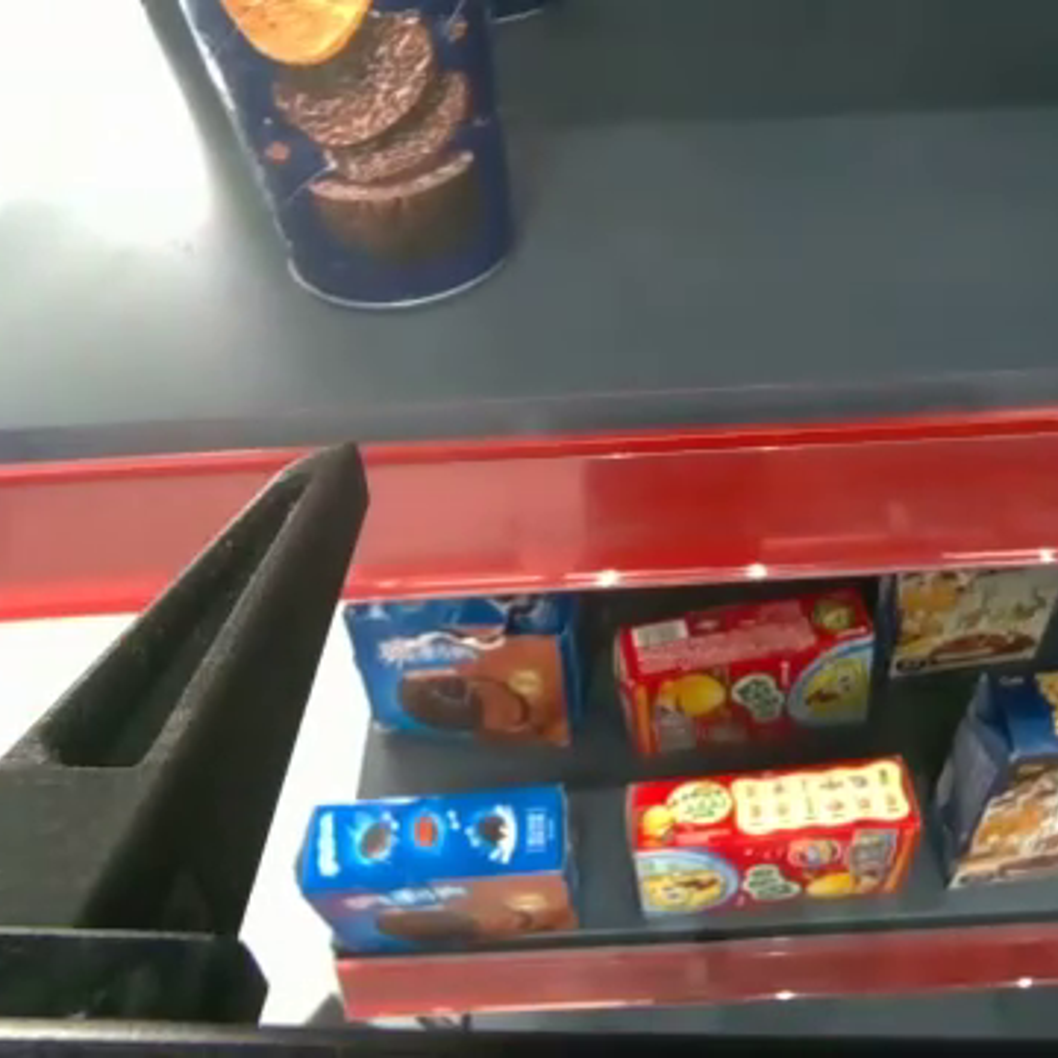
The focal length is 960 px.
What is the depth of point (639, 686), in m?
0.55
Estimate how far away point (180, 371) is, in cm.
23.8
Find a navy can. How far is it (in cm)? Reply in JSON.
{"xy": [351, 74], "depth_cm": 21.1}
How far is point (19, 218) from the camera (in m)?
0.29
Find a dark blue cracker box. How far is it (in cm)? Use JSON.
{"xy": [430, 871], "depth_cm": 47.1}
